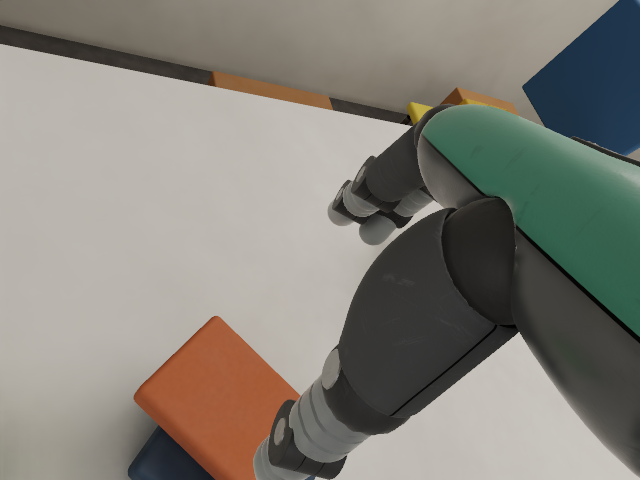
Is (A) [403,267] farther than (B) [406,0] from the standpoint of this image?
No

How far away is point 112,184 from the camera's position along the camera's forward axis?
0.532 metres

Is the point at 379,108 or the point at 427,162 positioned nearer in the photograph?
the point at 427,162

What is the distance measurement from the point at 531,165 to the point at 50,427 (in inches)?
18.18

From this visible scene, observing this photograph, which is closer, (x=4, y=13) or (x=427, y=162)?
(x=427, y=162)

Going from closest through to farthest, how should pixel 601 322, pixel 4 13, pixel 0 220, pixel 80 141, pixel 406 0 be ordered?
1. pixel 601 322
2. pixel 0 220
3. pixel 80 141
4. pixel 4 13
5. pixel 406 0

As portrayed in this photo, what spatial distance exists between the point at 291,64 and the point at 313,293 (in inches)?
63.15

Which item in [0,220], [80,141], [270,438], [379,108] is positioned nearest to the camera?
[270,438]

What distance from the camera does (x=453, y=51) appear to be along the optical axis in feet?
6.937

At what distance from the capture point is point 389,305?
0.103 metres

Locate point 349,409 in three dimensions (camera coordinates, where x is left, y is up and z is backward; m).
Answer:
(-0.009, -0.049, -0.120)

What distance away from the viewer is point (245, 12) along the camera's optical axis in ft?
5.382

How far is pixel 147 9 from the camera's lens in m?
1.533

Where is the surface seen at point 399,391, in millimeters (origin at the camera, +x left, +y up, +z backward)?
(-21, -40, -110)

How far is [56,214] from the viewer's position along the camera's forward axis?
1.578 feet

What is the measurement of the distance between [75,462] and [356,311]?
0.405 meters

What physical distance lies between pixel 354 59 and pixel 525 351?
5.399 feet

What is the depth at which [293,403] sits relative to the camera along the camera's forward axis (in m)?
0.153

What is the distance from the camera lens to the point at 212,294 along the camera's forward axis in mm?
527

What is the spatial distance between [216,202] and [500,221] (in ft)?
1.771

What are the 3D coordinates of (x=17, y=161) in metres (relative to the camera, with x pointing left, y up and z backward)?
(0.354, 0.092, -0.488)

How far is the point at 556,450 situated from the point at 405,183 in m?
0.722

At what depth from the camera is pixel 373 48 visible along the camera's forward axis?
196.6 centimetres
